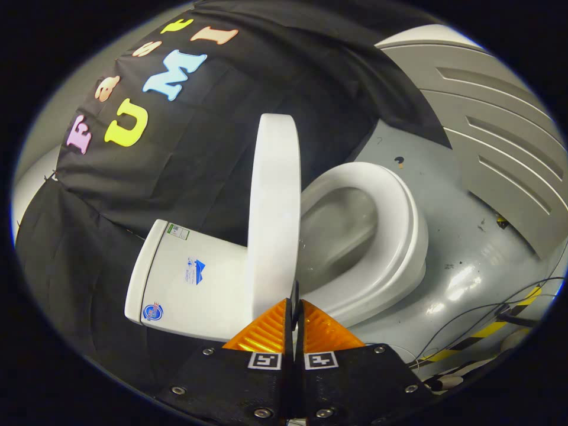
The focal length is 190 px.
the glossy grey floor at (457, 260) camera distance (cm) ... 38.3
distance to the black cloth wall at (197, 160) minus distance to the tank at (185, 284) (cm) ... 57.6
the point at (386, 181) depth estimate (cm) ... 28.7
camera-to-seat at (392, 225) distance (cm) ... 25.0
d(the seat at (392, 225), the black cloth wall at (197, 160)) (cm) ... 106.2
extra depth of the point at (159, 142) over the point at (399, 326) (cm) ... 48.3
